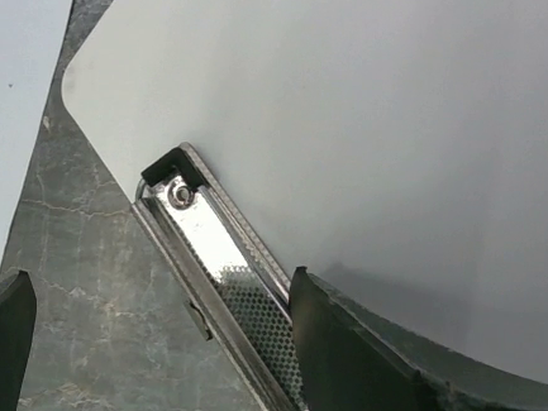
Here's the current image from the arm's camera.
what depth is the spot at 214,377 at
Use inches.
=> 6.9 in
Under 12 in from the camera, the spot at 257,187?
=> Yes
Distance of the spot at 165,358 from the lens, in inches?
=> 7.2 in
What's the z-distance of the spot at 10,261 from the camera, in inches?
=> 8.5 in
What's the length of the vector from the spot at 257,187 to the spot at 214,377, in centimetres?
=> 6.3 cm
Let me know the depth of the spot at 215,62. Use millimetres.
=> 173 mm
